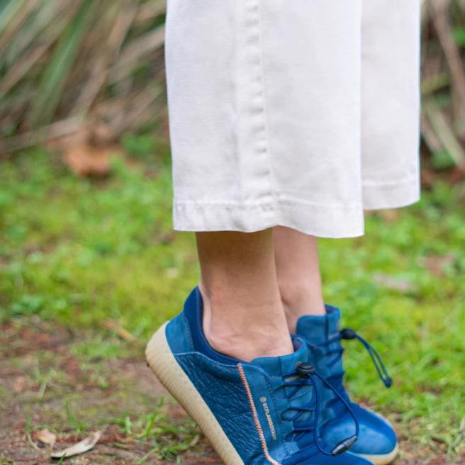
Prompt: In this picture, how far from the camera is the shoe upper at (x=266, y=409)? No need to be exact.
Response: About 41 inches

